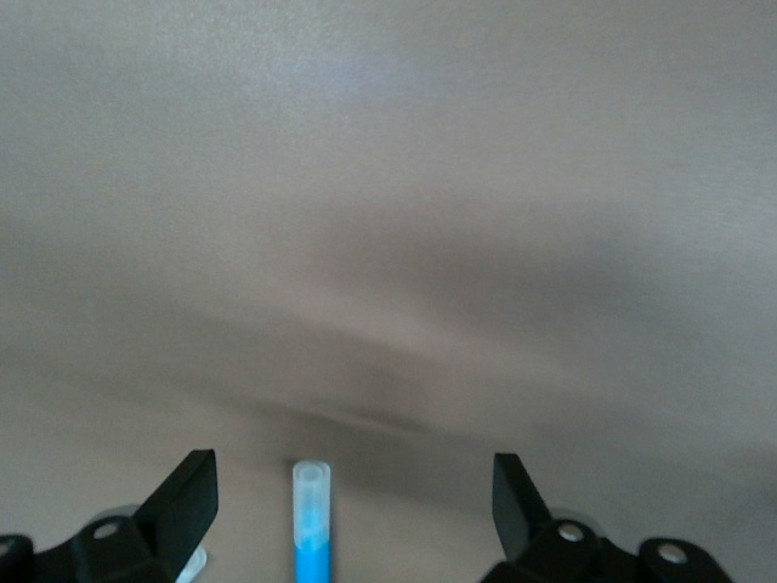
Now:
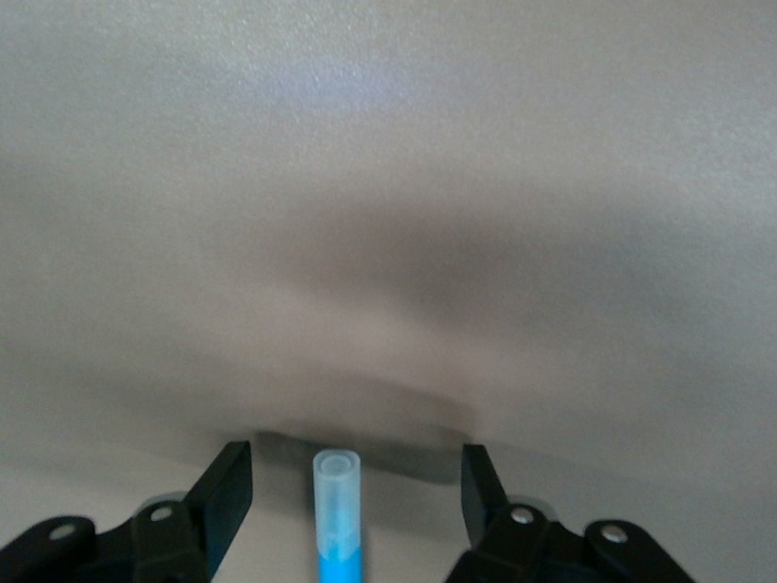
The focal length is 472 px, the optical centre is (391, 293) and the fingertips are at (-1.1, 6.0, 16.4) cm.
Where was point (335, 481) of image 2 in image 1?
[309, 486]
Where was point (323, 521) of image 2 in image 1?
[299, 517]
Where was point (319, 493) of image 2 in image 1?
[296, 495]
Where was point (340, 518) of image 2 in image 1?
[312, 516]
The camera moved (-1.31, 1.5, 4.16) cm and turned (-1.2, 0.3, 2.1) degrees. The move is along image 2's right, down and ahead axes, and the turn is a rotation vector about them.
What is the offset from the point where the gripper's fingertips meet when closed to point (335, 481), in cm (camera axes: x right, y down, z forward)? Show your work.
Match in image 1: (309, 486)
Lens distortion: small
With the camera's turn undone = (309, 486) rotated by (1.2, -0.3, -2.1) degrees = (314, 478)
Parallax in x = 314 - 335 = -21 px
Pixels from centre = 314 - 391 = -77 px
Depth = (focal length * move right - pixels from centre * move ahead) / parallax = (472 * (-1.31) - (-77) * 4.16) / (-21) = (-618.32 - (-320.32)) / (-21) = -298 / (-21) = 14.2 cm
Right of the camera = (x - centre x) * depth / focal length = (335 - 391) * 14.2 / 472 = -1.7 cm
Down from the camera = (y - centre y) * depth / focal length = (481 - 293) * 14.2 / 472 = 5.7 cm
From the fingertips = (right, down, depth) - fingertips = (-1.7, 5.7, 14.2) - (-1.1, 6.0, 16.4) = (-0.6, -0.3, -2.2) cm
Between the fingers? yes
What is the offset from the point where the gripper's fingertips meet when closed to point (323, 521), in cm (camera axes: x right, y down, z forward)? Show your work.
Match in image 1: (299, 517)
Lens distortion: small
With the camera's turn undone = (299, 517) rotated by (1.2, -0.3, -2.1) degrees = (305, 508)
Parallax in x = 305 - 323 = -18 px
Pixels from centre = 305 - 391 = -86 px
Depth = (focal length * move right - pixels from centre * move ahead) / parallax = (472 * (-1.31) - (-86) * 4.16) / (-18) = (-618.32 - (-357.76)) / (-18) = -260.56 / (-18) = 14.5 cm
Right of the camera = (x - centre x) * depth / focal length = (323 - 391) * 14.5 / 472 = -2.1 cm
Down from the camera = (y - centre y) * depth / focal length = (521 - 293) * 14.5 / 472 = 7.0 cm
From the fingertips = (right, down, depth) - fingertips = (-2.1, 7.0, 14.5) - (-1.1, 6.0, 16.4) = (-1.0, 1.0, -1.9) cm
Between the fingers? yes
